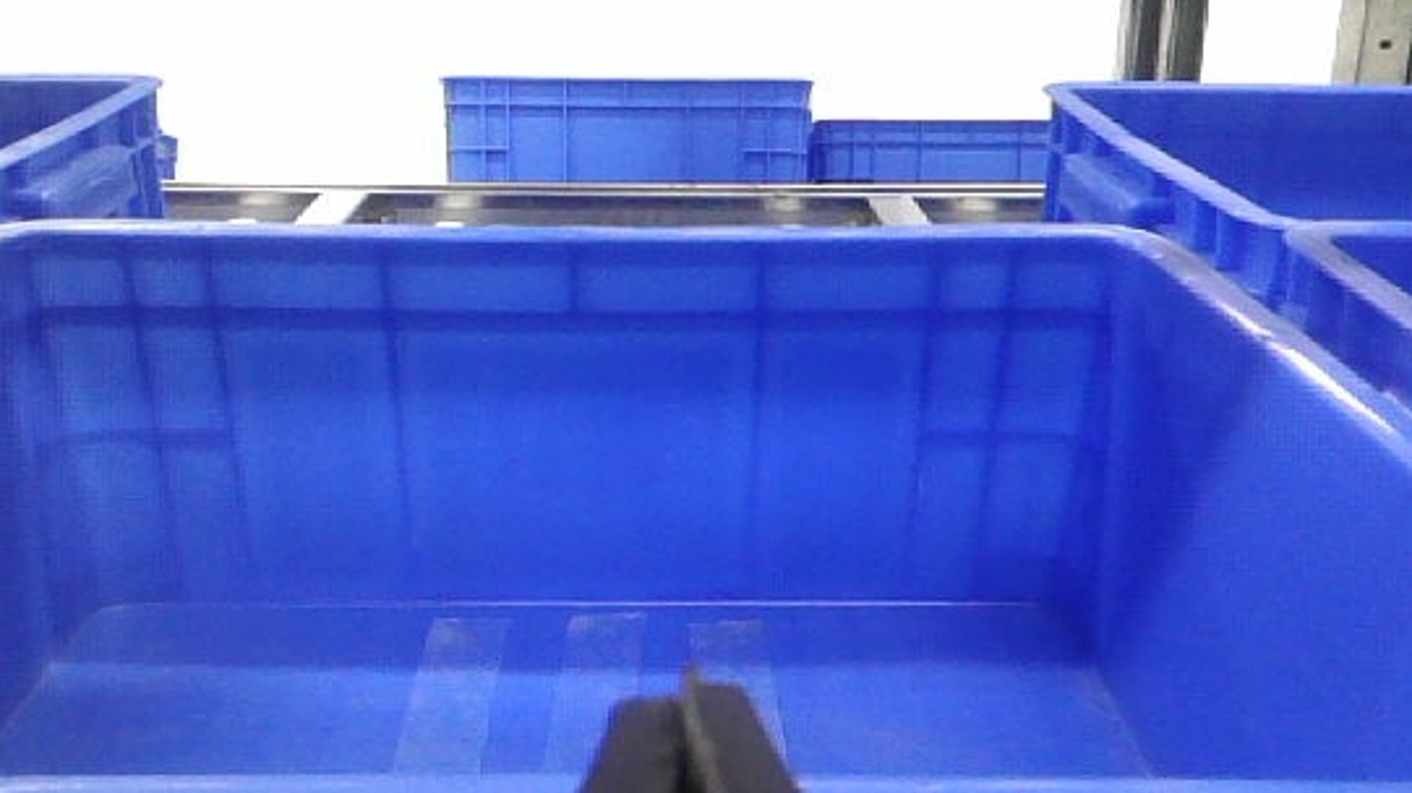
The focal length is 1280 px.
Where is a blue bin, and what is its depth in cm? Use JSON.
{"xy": [512, 129], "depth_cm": 151.9}
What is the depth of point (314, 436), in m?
0.50
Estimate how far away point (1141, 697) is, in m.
0.45
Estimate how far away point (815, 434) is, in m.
0.50
